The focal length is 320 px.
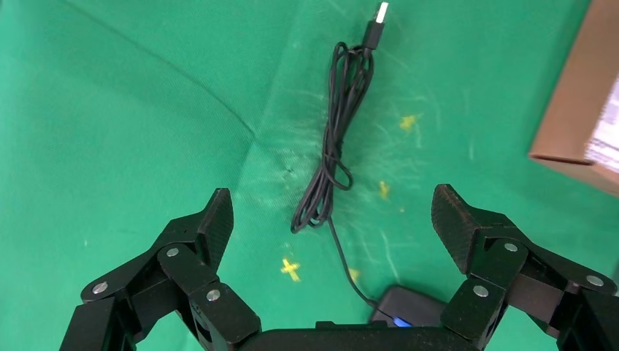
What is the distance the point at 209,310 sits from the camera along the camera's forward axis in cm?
7.7

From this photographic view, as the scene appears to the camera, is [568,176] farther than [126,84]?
Yes

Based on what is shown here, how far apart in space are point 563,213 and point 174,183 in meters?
0.368

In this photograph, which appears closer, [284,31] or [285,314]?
[284,31]

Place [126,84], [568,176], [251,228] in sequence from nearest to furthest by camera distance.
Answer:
[126,84] < [251,228] < [568,176]

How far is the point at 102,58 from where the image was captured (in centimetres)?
18.4

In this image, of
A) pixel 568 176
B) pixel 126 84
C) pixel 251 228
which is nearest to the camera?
pixel 126 84

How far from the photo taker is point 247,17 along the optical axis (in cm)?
20.1

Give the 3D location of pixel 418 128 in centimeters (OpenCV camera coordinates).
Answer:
(8.6, -4.1, 25.5)

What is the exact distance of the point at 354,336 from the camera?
0.225 feet

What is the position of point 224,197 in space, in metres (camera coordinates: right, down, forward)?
(-0.037, 0.008, 0.136)

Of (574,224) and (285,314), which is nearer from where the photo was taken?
(285,314)

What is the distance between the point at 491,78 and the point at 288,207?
0.200 meters

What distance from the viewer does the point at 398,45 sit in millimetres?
235

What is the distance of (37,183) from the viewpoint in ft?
0.618

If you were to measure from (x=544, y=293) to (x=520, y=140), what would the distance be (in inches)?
9.42

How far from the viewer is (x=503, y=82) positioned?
26.9 cm

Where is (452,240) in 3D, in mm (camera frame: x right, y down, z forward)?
(58, 25, 130)

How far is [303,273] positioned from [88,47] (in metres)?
0.207

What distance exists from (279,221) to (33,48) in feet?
0.584

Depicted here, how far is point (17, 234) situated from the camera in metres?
0.192

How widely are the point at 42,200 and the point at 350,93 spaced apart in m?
0.204

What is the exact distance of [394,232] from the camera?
10.65 inches
